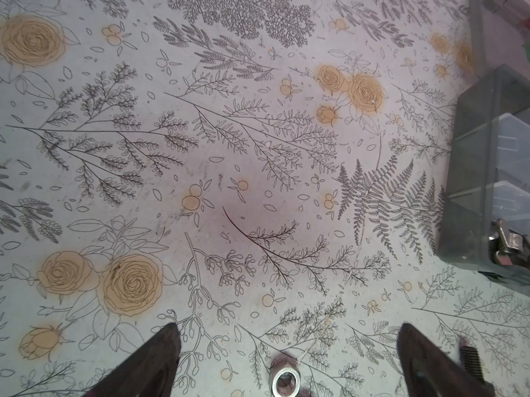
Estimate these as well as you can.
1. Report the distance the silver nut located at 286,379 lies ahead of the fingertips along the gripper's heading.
I'd say 3.7 cm.
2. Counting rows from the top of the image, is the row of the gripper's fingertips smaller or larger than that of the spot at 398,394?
The row number is smaller for the gripper's fingertips.
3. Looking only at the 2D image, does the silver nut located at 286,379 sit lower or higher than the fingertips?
The silver nut located at 286,379 is lower in the 2D image.
